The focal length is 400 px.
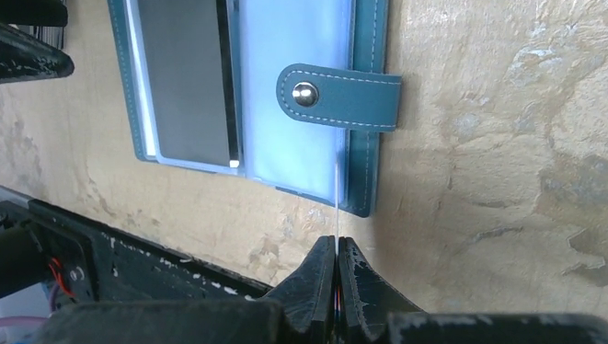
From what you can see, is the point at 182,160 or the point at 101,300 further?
the point at 101,300

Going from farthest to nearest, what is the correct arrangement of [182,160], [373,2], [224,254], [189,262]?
[189,262], [224,254], [182,160], [373,2]

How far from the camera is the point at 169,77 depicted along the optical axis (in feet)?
0.70

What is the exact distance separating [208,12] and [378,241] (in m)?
0.13

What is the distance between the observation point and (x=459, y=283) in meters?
0.16

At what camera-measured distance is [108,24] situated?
0.897 ft

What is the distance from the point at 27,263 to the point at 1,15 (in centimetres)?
28.4

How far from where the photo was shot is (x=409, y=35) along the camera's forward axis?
15.0 cm

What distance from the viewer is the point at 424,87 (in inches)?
5.95

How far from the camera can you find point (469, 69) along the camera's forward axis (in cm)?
13.9

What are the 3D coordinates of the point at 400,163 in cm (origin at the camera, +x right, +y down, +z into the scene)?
(4.1, -0.4, 16.6)

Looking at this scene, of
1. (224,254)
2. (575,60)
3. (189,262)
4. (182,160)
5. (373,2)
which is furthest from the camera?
(189,262)

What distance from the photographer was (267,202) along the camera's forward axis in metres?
0.22

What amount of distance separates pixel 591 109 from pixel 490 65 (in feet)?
0.12

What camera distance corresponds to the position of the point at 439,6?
5.51 inches

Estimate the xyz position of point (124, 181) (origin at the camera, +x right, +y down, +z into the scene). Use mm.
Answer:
(-136, 8, 318)

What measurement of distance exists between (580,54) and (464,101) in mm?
39

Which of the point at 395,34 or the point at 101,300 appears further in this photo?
the point at 101,300

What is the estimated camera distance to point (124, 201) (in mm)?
327

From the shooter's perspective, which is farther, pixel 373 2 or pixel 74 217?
pixel 74 217

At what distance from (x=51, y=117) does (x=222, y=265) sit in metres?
0.22

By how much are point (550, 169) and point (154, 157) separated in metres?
0.20

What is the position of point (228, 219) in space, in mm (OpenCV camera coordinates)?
(-46, 29, 251)
